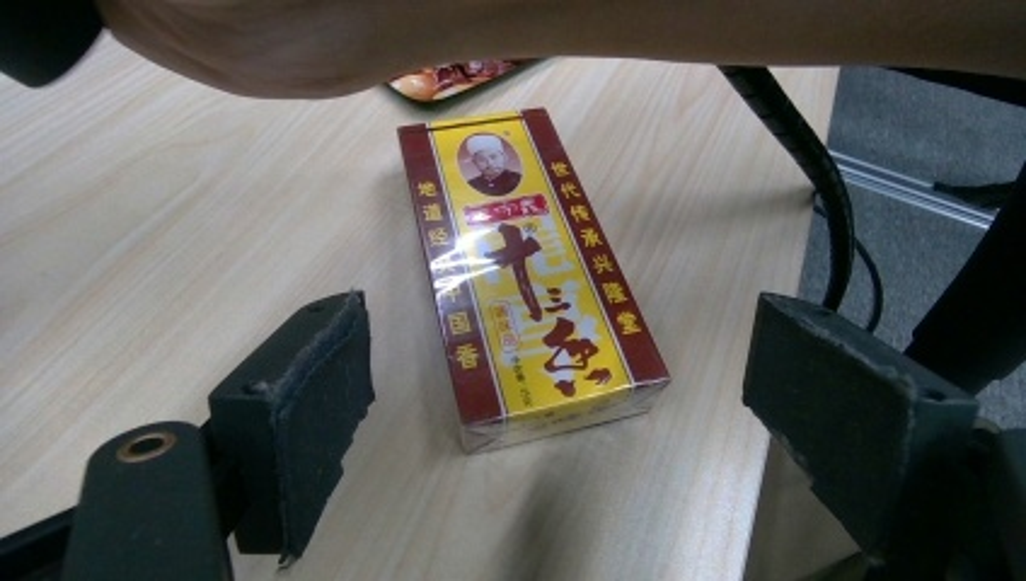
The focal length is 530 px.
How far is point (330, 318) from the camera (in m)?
0.087
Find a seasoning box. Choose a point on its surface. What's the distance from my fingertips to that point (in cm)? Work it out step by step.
Where the fingertips would meet: pixel (557, 325), depth ≈ 11.4 cm
Seasoning box: pixel (557, 369), depth ≈ 14.2 cm
Ahead = object depth - fingertip depth = 14.2 - 11.4 = 2.8 cm
Right of the fingertips ≈ 0.2 cm
Down from the fingertips ≈ 1.4 cm
Straight-line distance = sqrt(ahead^2 + right^2 + down^2) = sqrt(2.8^2 + 0.2^2 + 1.4^2) = 3.1 cm
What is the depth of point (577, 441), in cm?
15.7
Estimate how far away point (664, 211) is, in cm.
21.0
